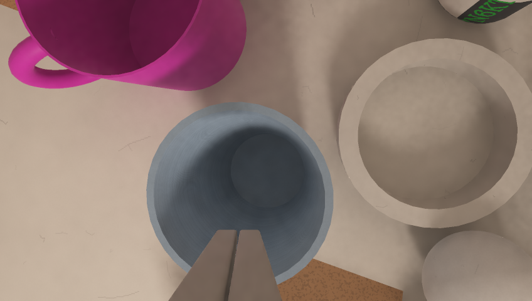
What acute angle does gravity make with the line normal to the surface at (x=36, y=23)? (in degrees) 89
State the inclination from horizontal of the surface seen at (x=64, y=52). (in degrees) 88
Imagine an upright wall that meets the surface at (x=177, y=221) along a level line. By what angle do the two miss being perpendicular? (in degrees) 82
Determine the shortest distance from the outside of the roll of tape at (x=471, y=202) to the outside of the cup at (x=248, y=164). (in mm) 15
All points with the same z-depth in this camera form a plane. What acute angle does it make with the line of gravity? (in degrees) 81
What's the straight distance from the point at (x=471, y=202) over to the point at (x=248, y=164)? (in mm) 120
